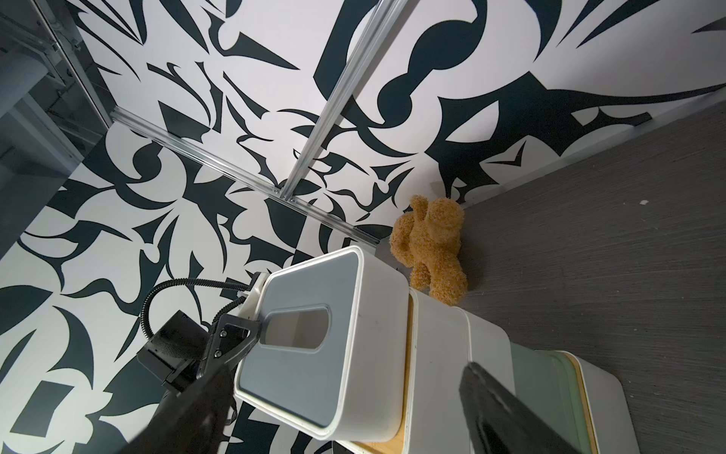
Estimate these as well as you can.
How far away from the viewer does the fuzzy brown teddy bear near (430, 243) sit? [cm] 59.0 cm.
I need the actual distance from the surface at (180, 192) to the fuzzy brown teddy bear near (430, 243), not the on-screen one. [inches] 29.7 in.
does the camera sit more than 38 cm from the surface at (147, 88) Yep.
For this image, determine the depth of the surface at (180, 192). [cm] 79.1 cm.
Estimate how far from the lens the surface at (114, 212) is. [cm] 70.4 cm.
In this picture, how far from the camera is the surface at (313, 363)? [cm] 19.4 cm.
